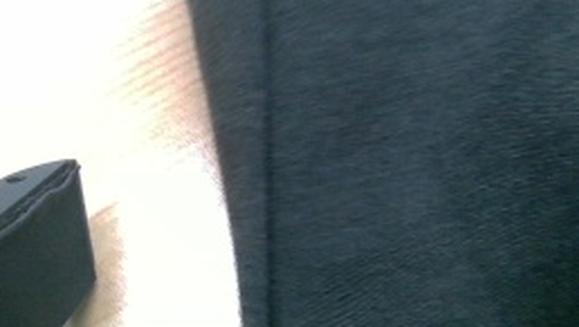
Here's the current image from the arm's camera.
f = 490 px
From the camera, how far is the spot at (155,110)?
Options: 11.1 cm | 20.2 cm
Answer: 11.1 cm
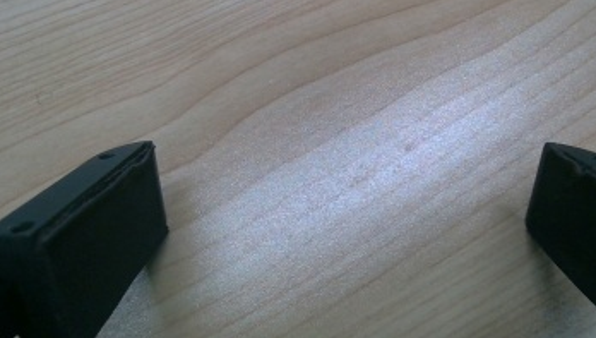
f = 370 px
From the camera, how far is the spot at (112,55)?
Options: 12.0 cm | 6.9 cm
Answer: 12.0 cm
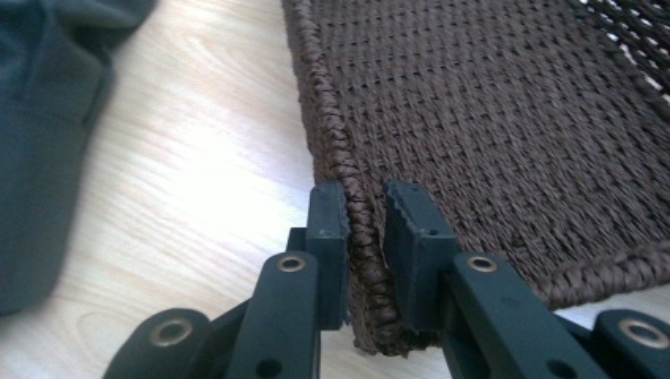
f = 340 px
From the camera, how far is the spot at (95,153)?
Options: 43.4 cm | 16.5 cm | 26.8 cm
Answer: 26.8 cm
